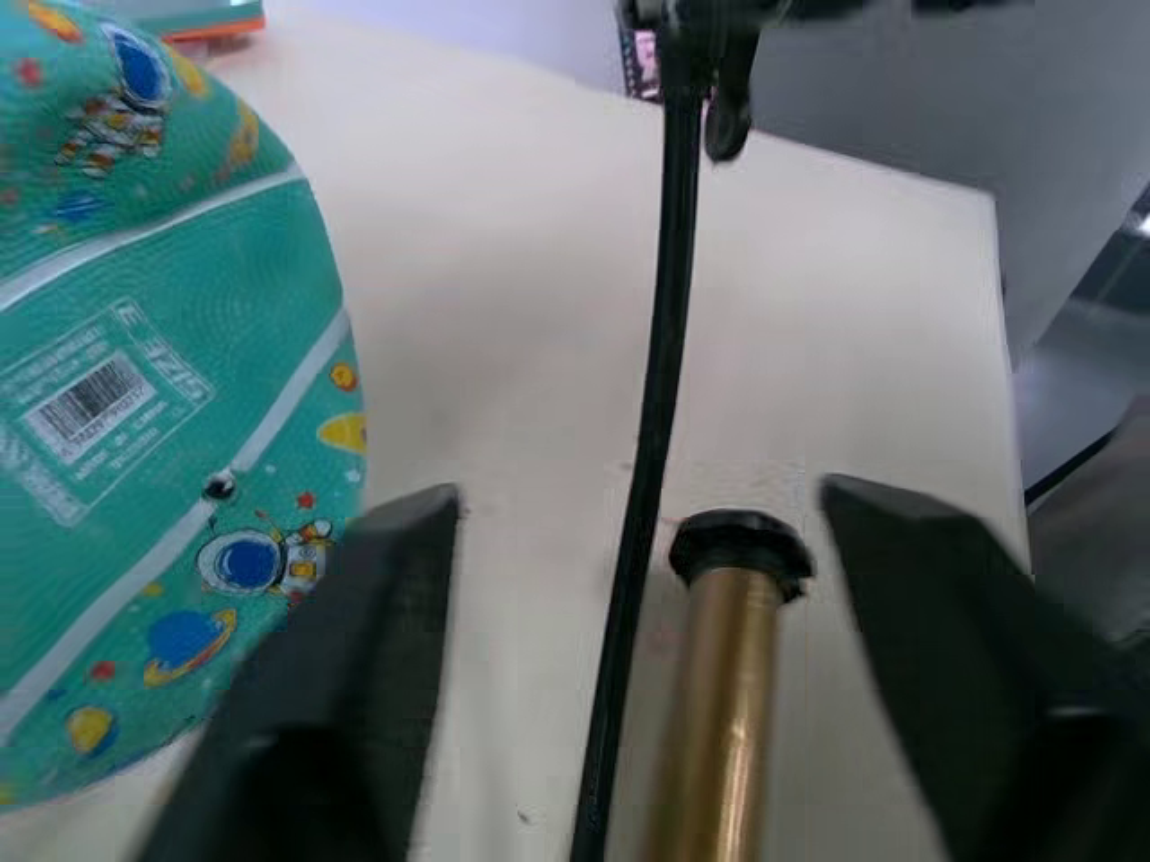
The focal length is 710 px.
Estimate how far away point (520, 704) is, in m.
0.203
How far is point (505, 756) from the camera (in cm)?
19.1
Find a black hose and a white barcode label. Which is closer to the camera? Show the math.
Black hose: pixel (685, 106), depth ≈ 11.6 cm
White barcode label: pixel (81, 413), depth ≈ 15.6 cm
Comparison: 11.6 < 15.6
Closer: black hose
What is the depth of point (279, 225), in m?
0.193
